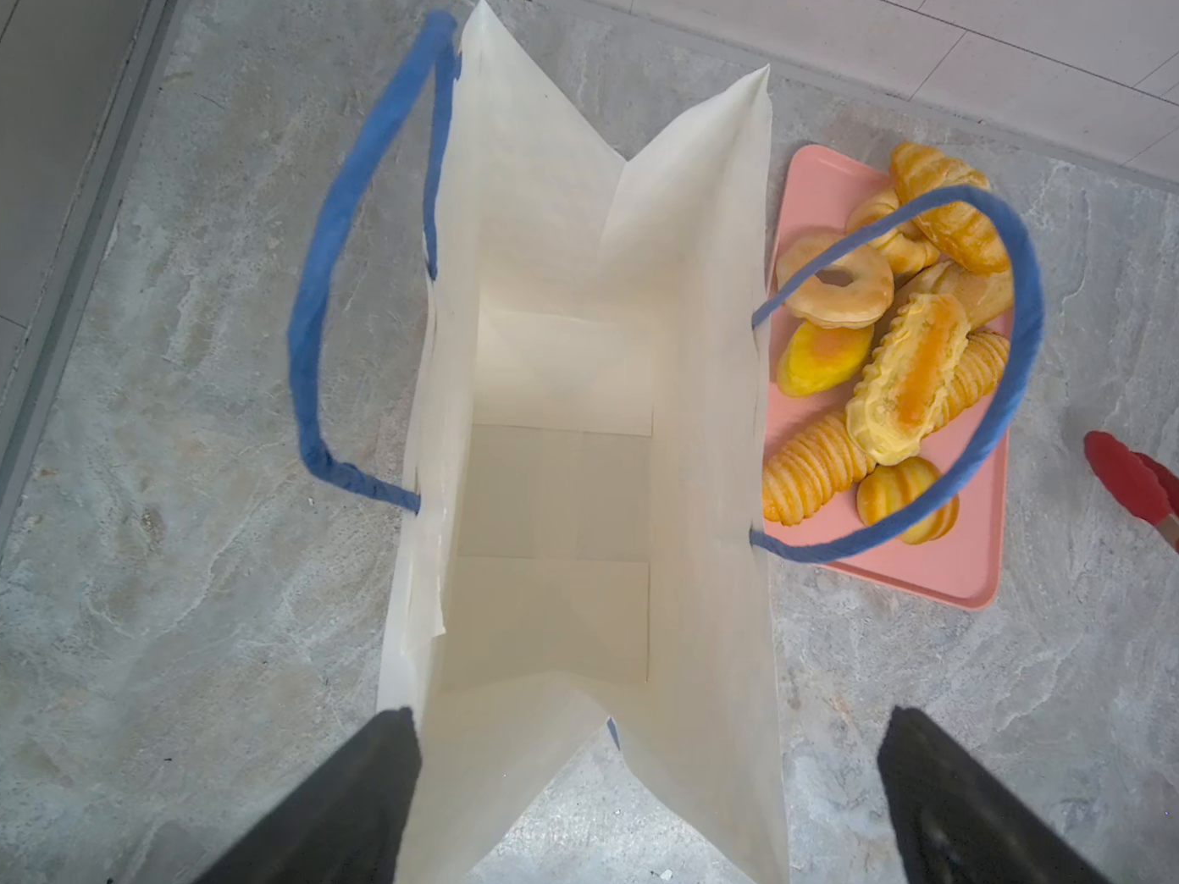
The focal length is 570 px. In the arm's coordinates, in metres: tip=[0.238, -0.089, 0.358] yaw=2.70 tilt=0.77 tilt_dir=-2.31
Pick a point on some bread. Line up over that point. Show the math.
Bread: pixel (822, 461)
Where the gripper would land: (534, 593)
Gap right in the image ~ 0.225 m
Gap up in the image ~ 0.094 m
Image right, in the arm's axes = (cos(yaw), sin(yaw)) = (cos(2.70), sin(2.70)) = (-0.904, 0.427)
Image up, in the arm's axes = (-sin(yaw), cos(yaw)) = (-0.427, -0.904)
Move = gap right * image right + gap up * image up = 0.225 * (-0.904, 0.427) + 0.094 * (-0.427, -0.904) = (-0.244, 0.011) m
New position = tip + move = (0.238, -0.089) + (-0.244, 0.011) = (-0.006, -0.078) m
Distance to move = sqrt((-0.244)**2 + 0.011**2) = 0.244 m
Lined up already (within 0.02 m)? 0.244 >= 0.02, so no
